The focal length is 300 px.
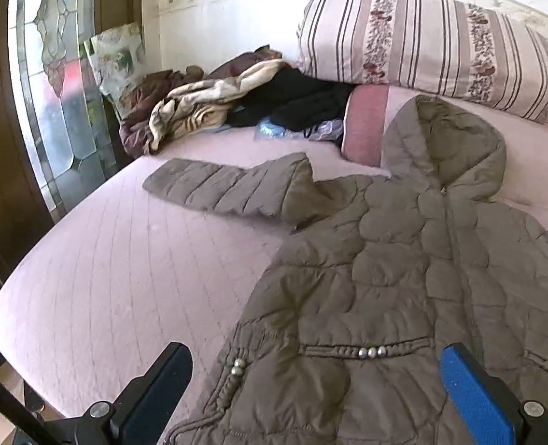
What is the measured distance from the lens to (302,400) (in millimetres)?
212

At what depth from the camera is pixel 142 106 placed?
0.86 metres

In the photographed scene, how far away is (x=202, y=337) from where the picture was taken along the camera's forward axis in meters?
0.31

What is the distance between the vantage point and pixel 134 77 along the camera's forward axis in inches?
37.07

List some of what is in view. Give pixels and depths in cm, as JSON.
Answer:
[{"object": "pale pink quilted mattress", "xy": [116, 283], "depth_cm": 38.7}]

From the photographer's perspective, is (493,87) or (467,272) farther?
(493,87)

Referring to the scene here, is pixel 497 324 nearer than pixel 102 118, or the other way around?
pixel 497 324

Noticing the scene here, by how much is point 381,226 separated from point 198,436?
14.65 inches

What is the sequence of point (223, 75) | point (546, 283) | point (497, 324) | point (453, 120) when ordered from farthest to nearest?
point (223, 75) → point (453, 120) → point (546, 283) → point (497, 324)

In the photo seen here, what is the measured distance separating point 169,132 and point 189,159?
0.16 metres

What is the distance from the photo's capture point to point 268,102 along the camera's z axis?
2.826ft

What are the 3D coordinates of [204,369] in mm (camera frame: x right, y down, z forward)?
(-76, 148, 276)

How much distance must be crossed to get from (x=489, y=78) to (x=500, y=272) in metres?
0.54

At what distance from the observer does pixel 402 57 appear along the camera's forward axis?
62.3 centimetres

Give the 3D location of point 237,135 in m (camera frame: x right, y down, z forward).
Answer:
(-0.107, -0.245, 0.817)

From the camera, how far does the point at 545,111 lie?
516 millimetres

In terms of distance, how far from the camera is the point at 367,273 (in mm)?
343

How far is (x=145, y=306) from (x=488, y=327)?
421mm
